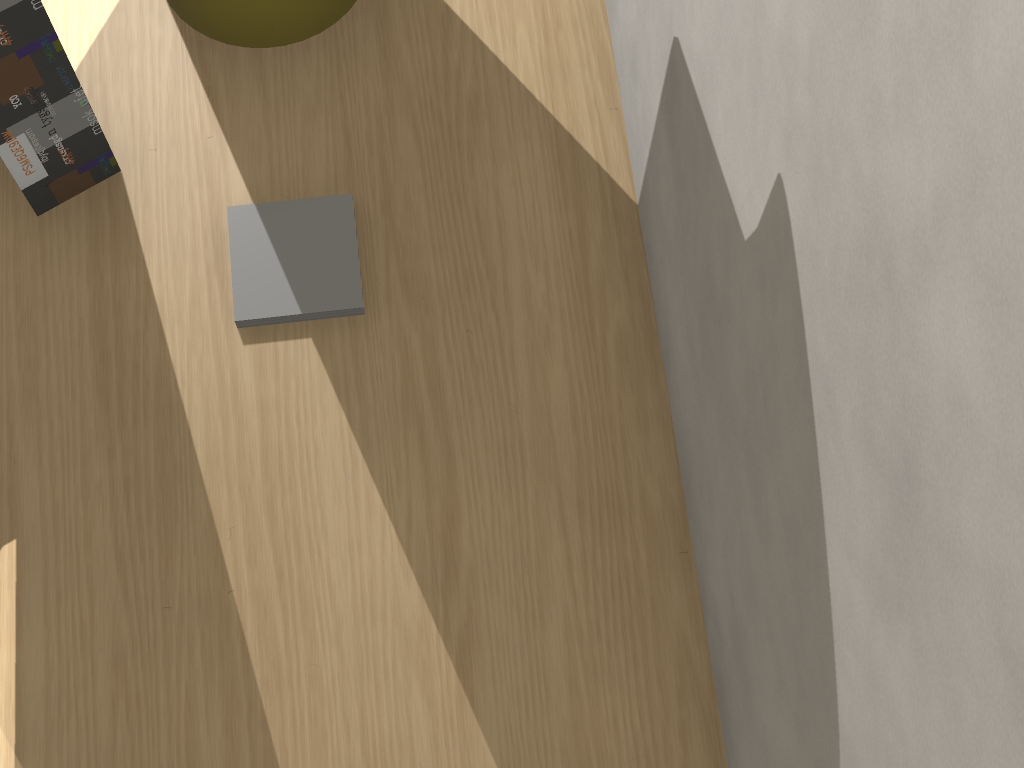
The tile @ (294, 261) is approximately 47 millimeters in width.
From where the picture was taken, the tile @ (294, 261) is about 545 millimeters away.
